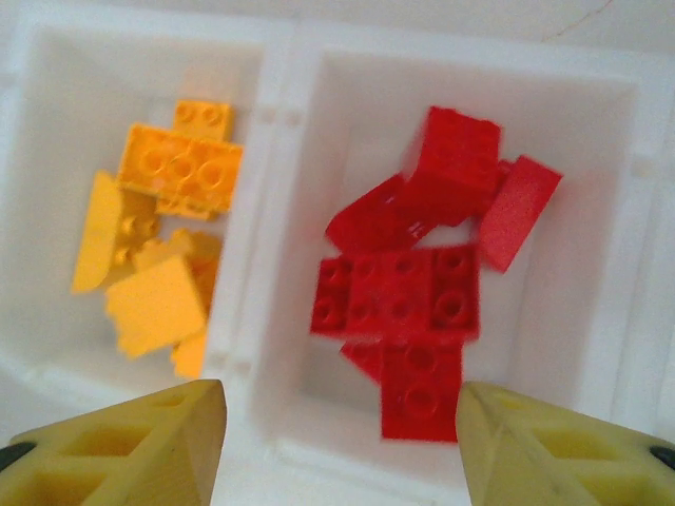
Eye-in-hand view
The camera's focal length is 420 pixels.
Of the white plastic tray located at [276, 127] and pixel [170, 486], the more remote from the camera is the white plastic tray located at [276, 127].
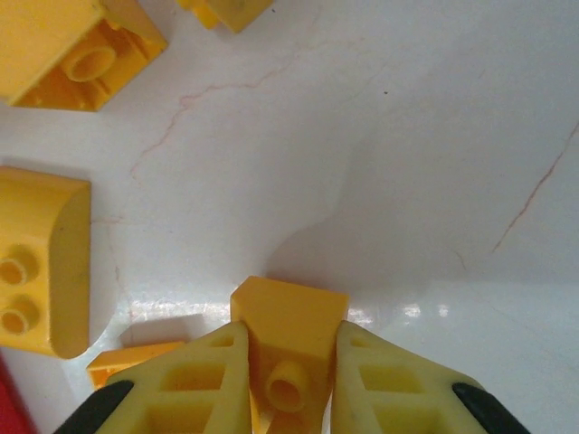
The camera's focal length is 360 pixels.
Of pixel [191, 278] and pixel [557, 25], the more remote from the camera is pixel [191, 278].
